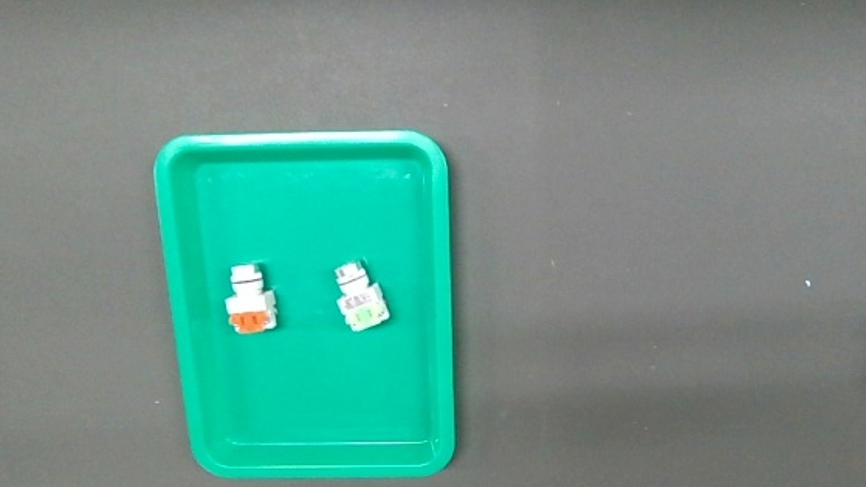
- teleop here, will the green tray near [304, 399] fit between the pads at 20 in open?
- yes
